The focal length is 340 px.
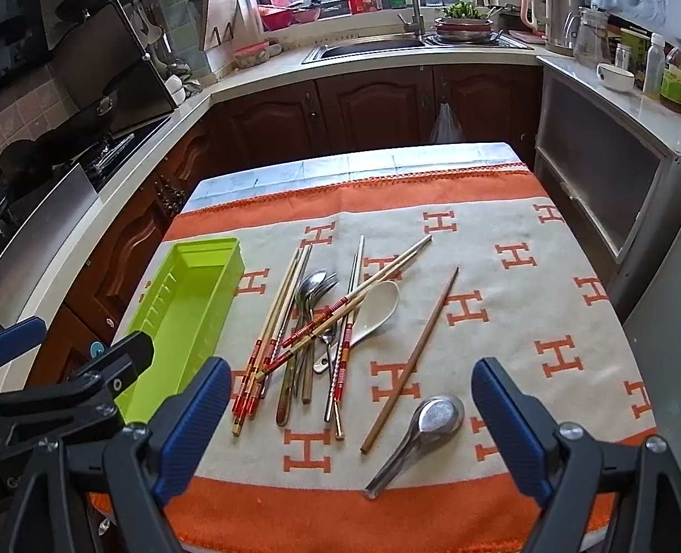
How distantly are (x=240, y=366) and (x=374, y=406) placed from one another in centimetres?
15.6

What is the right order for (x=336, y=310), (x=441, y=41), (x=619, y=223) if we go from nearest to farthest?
(x=336, y=310)
(x=619, y=223)
(x=441, y=41)

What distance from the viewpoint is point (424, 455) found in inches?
10.25

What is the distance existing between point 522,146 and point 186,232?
1086 millimetres

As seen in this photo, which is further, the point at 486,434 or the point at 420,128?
the point at 420,128

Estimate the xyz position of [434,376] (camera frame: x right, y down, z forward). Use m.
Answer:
(0.091, 0.098, 0.311)

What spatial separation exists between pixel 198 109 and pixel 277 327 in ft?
2.689

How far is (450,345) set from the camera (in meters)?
0.330

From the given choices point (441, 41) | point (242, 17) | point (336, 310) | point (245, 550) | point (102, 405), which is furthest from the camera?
point (242, 17)

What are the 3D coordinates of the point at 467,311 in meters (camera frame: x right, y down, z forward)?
(0.139, 0.040, 0.353)

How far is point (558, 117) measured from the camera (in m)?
0.768

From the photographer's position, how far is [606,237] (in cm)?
62.9

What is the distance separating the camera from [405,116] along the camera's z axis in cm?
98.4

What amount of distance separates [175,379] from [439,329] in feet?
1.012

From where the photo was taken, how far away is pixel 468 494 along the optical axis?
0.743ft

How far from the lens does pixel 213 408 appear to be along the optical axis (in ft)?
0.339

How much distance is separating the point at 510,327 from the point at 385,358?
13.8 cm

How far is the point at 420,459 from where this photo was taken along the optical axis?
0.258 m

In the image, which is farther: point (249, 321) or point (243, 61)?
point (243, 61)

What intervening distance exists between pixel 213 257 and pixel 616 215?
84.2 centimetres

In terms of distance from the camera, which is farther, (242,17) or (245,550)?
(242,17)

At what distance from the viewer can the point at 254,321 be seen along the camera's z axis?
39.9 centimetres

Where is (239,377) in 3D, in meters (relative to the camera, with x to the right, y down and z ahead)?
(-0.111, 0.111, 0.350)
